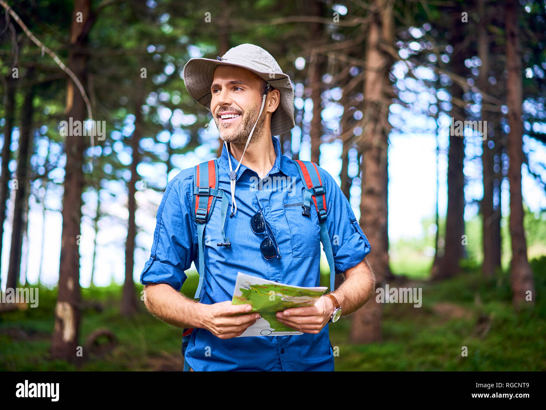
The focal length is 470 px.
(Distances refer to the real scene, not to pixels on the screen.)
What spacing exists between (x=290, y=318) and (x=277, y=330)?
18 centimetres

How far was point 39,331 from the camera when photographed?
14.0m

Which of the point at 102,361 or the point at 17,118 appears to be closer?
the point at 102,361

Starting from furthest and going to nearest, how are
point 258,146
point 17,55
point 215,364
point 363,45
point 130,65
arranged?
point 130,65 > point 363,45 > point 17,55 > point 258,146 > point 215,364

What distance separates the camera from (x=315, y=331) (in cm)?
240

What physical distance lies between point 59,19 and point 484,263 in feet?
52.4

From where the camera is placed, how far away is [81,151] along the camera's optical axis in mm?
10676

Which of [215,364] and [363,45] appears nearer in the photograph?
[215,364]

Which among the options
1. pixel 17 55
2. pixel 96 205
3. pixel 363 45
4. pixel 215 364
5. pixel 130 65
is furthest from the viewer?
pixel 96 205

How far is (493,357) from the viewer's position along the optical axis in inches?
369

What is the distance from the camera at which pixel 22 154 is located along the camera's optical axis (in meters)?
16.7

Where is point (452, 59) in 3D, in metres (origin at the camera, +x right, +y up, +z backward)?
(7.17, 5.78, -18.60)

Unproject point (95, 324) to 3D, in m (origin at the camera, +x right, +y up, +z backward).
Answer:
(-6.35, -4.27, -16.70)

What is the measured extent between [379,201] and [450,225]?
10.9 meters

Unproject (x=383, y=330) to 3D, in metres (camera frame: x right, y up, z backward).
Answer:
(2.92, -3.30, -12.34)

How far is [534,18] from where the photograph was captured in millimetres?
13929

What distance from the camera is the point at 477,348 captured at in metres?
9.88

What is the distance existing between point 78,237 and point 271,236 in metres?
8.85

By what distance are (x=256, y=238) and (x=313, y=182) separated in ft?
1.79

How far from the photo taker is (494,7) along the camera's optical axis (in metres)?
14.8

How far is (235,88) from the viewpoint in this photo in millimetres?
3054

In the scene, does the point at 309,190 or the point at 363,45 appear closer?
the point at 309,190

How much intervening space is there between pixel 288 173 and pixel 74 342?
30.6 feet
